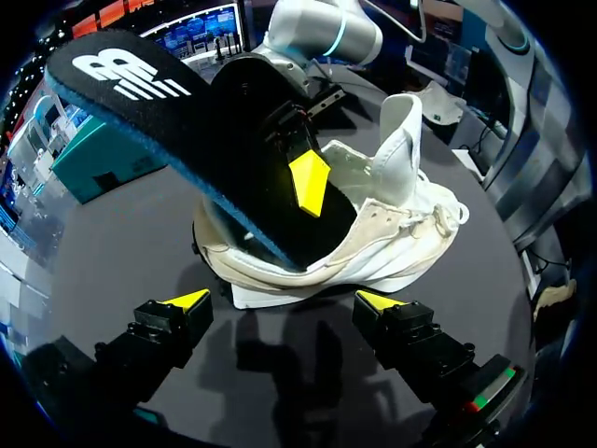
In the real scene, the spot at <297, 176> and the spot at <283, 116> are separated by 73 millimetres, point to point.
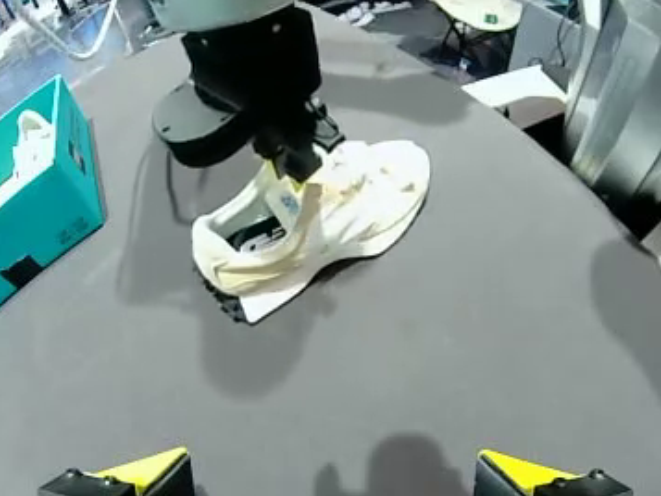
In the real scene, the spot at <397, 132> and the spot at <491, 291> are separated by 276 millimetres, point to point.
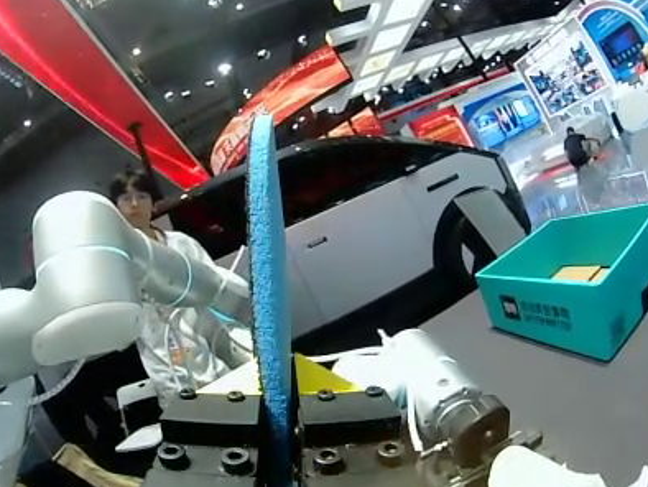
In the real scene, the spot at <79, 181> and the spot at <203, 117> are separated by 2686 millimetres, point to point.
